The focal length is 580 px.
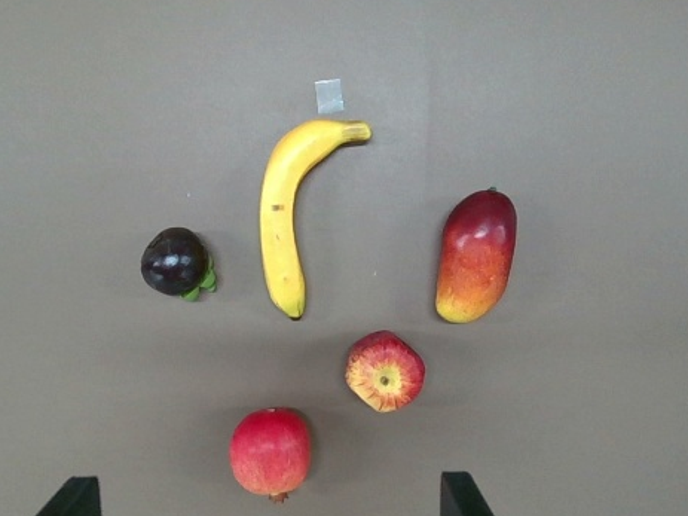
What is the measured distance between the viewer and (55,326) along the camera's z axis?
1.836 feet

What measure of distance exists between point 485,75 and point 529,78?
0.04m

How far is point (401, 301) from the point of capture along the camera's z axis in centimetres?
55.8

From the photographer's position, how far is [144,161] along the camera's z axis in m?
0.54

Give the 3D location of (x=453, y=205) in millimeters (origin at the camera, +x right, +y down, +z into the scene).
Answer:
(103, -49, 550)

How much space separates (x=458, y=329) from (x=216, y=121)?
305 millimetres

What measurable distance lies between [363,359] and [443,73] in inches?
10.64

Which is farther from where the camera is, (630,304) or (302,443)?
(630,304)

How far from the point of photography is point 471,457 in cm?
57.2

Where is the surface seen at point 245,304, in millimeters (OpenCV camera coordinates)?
(-96, 45, 558)

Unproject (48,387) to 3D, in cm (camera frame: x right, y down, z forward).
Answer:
(-30.2, 13.2, 56.6)

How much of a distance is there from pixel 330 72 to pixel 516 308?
0.28 metres

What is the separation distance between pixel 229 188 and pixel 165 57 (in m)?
0.14

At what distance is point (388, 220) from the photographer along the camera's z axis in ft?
1.81

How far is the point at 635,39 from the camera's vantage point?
0.54 metres

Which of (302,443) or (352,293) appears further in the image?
(352,293)

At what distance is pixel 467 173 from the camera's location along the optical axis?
54.7cm

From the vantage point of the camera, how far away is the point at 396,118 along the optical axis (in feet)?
1.78

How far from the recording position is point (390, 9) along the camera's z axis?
531 mm

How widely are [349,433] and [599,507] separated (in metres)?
0.26
